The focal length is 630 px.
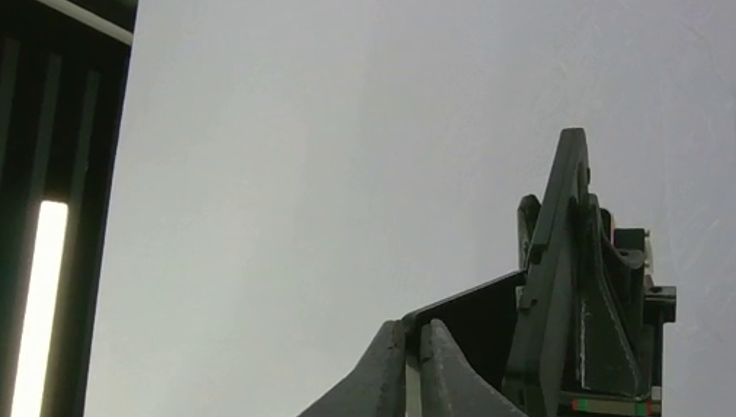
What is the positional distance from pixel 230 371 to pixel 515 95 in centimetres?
49.1

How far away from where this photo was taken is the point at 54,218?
220.1 centimetres

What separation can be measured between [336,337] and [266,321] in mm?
98

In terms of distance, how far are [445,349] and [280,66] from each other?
745mm

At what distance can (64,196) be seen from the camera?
2.230m

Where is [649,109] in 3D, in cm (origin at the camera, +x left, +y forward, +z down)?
(-29.5, 64.5, -10.4)

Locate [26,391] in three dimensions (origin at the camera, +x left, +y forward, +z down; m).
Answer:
(1.147, 2.165, 0.622)

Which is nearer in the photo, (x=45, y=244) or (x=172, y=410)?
(x=172, y=410)

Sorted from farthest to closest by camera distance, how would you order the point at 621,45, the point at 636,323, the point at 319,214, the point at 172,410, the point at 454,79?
the point at 172,410, the point at 319,214, the point at 454,79, the point at 621,45, the point at 636,323

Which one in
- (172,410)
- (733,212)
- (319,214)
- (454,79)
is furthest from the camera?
(172,410)

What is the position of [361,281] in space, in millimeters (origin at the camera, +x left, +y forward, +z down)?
(7, 752, 88)

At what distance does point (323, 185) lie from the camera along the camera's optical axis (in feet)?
2.568

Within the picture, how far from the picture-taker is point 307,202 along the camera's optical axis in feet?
2.588

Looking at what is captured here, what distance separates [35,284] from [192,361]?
159.4cm

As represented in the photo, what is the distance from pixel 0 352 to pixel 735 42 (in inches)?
87.78

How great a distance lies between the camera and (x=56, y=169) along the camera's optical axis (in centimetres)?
219.9

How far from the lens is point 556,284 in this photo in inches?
7.34

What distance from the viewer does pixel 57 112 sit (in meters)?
2.191

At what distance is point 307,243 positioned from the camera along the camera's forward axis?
78.4 centimetres

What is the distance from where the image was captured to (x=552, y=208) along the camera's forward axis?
20.5cm

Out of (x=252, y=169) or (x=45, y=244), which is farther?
(x=45, y=244)

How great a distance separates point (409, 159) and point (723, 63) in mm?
346
